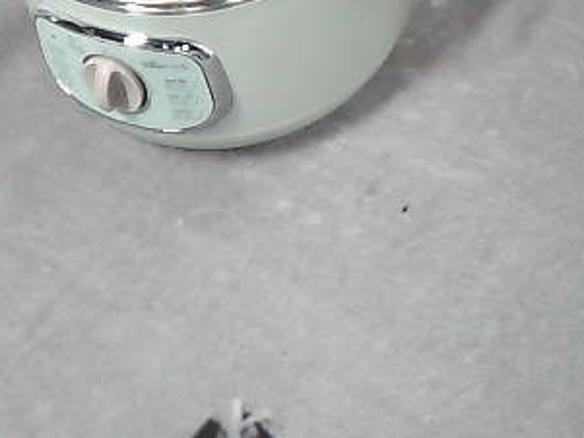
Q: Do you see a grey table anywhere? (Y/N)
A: Y
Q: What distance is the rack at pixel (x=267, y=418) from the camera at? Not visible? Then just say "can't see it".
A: can't see it
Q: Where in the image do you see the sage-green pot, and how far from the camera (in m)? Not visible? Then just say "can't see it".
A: (x=264, y=49), 0.476m
